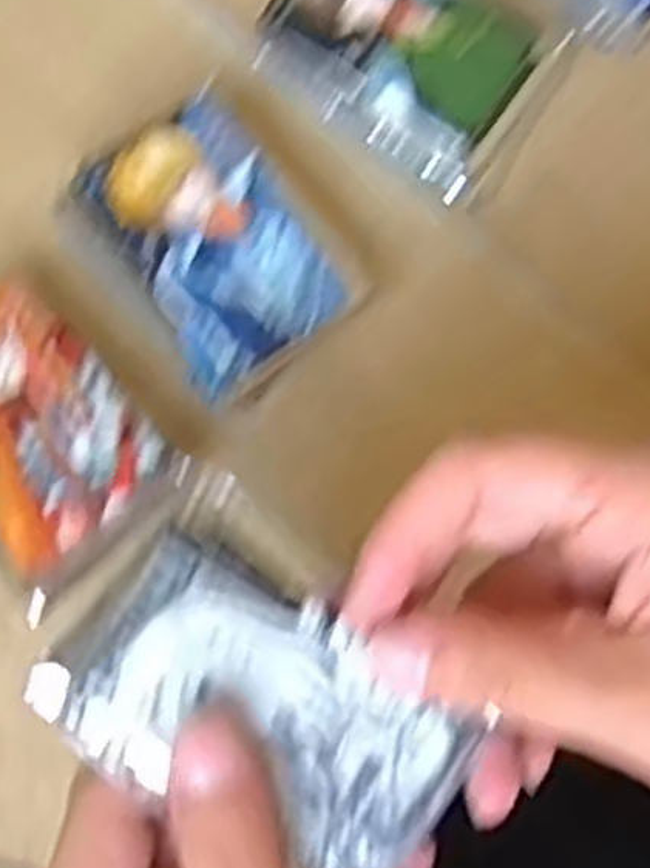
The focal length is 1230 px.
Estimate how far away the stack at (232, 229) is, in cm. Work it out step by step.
Edge pixels: (125, 136), (293, 352)
Real size ≈ 8.7 cm
Apparent size = sqrt((293 - 125)^2 + (352 - 136)^2) = 274 px
Depth = focal length * real size / apparent size = 1230 * 8.7 / 274 = 39.1 cm
